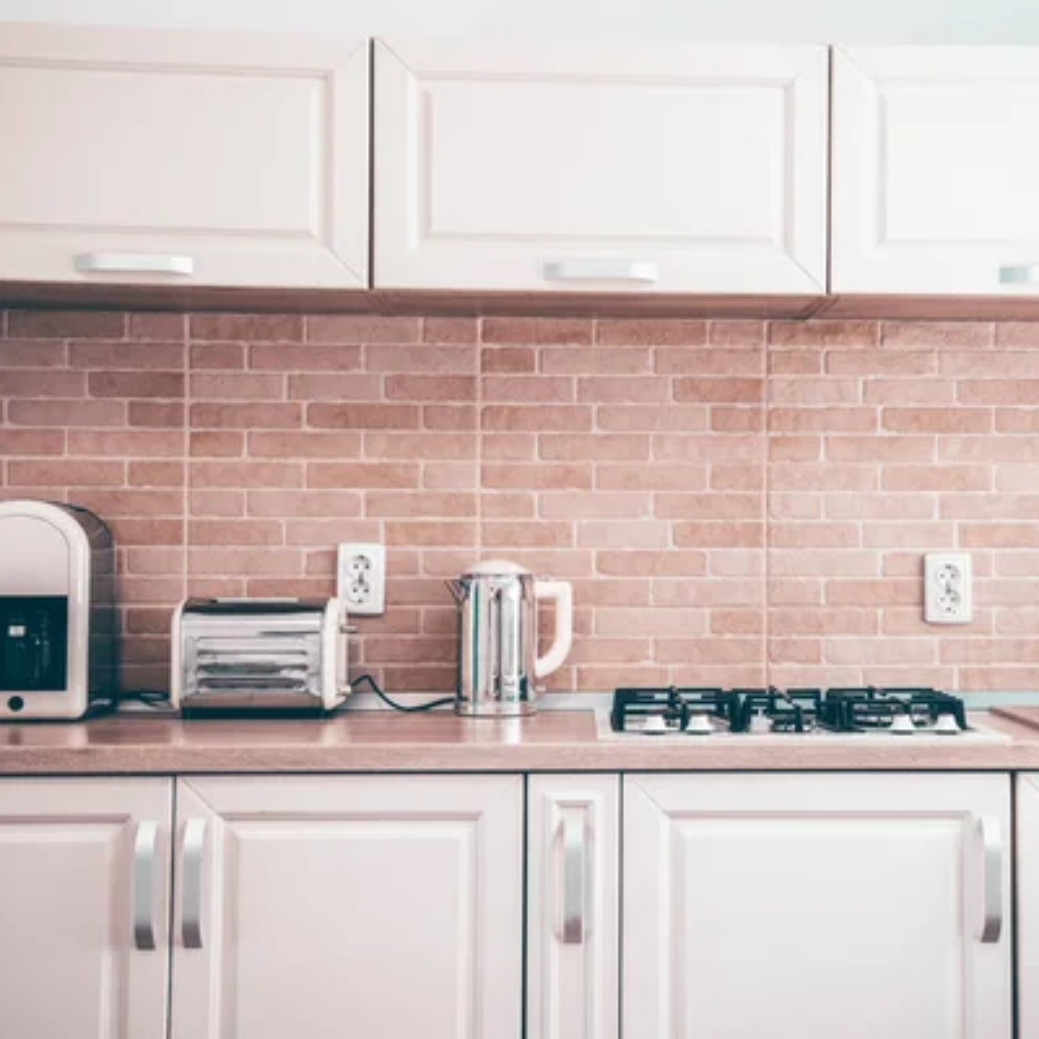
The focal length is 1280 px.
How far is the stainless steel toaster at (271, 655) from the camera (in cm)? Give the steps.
Edges: (171, 656), (349, 655)
True span ≈ 30.9 cm
Apparent span = sqrt((349 - 171)^2 + (656 - 655)^2) = 178 px
Distance = focal length * true span / apparent span = 1280 * 30.9 / 178 = 222.2 cm
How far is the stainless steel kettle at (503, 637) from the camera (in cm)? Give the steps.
Edges: (510, 561), (510, 715)
True span ≈ 27.2 cm
Apparent span = 715 - 561 = 154 px
Distance = focal length * true span / apparent span = 1280 * 27.2 / 154 = 226.1 cm
